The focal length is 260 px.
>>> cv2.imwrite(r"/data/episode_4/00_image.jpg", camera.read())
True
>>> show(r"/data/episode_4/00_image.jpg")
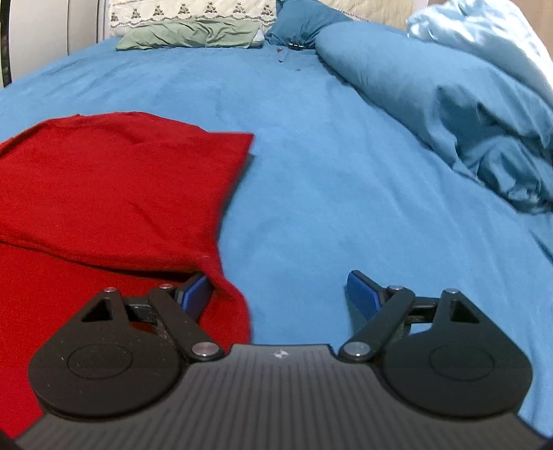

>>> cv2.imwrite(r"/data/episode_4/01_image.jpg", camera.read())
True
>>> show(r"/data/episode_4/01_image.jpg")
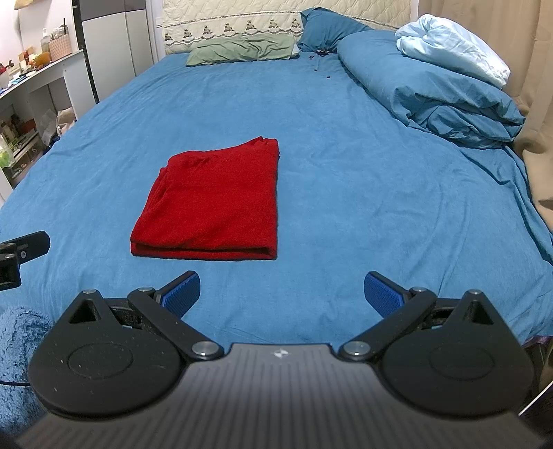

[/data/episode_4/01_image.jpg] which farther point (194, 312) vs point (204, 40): point (204, 40)
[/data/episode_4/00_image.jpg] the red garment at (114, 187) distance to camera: 16 centimeters
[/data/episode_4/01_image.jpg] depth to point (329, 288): 33 centimeters
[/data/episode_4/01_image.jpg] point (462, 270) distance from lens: 33 centimeters
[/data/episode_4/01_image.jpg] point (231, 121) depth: 68 centimeters
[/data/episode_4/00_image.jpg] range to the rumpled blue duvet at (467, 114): 26 centimeters
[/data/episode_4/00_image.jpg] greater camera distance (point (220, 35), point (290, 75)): point (220, 35)
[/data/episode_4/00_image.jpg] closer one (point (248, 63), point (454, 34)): point (454, 34)
